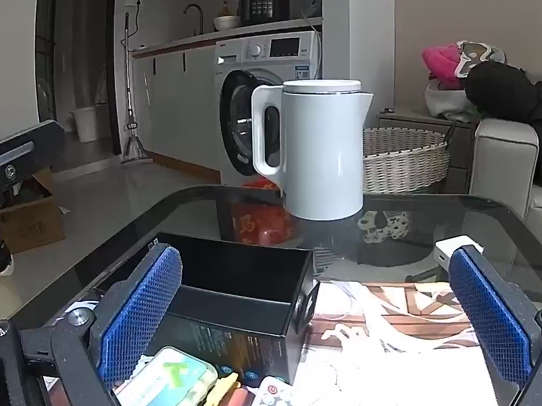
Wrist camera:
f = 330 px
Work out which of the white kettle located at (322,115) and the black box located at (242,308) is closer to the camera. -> the black box
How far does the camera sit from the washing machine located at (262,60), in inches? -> 54.5 in
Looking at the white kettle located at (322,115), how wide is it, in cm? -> 19.4 cm
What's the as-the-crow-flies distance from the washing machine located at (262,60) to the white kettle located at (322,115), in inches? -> 39.0 in
